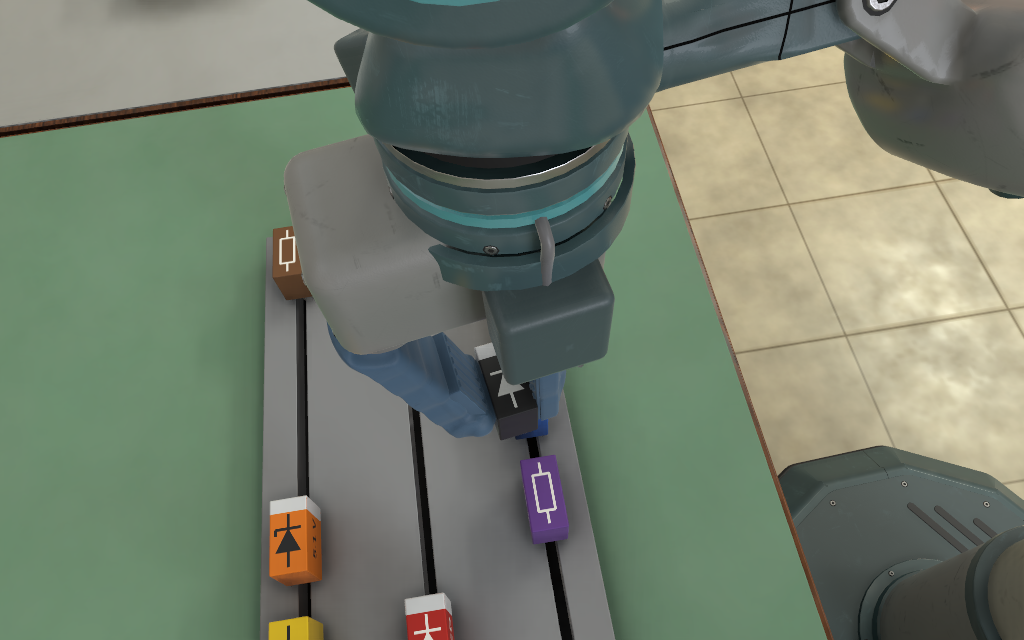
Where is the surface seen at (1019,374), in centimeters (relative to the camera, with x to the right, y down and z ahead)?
(86.9, 9.3, 125.5)

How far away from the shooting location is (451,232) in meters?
0.18

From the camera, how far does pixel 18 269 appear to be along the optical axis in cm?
49.3

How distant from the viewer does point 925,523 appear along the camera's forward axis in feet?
3.11

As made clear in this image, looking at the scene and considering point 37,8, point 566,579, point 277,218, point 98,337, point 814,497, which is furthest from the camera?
point 814,497

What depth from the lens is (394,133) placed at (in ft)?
0.48

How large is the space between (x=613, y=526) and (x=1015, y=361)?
1.20m

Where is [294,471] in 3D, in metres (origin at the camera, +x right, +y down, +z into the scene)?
(-0.117, 0.081, 0.393)

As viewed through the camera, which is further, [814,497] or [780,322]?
[780,322]

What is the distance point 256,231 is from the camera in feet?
1.64

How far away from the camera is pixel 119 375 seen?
1.474ft

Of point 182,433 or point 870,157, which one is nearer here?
point 182,433

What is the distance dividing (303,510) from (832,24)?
30.1 centimetres

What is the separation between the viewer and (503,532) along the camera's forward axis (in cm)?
37.2

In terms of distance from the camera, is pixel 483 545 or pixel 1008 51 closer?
pixel 1008 51

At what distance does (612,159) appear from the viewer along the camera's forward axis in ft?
0.56

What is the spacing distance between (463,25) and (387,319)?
102 millimetres

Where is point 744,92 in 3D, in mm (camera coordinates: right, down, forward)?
(511, -500, 1612)

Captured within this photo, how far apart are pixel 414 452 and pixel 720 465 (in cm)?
16.9

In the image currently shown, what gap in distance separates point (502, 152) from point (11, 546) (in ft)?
1.32

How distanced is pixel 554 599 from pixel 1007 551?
55.1 centimetres

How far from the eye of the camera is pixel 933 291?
52.88 inches

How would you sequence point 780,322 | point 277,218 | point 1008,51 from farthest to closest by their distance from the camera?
point 780,322 > point 277,218 > point 1008,51
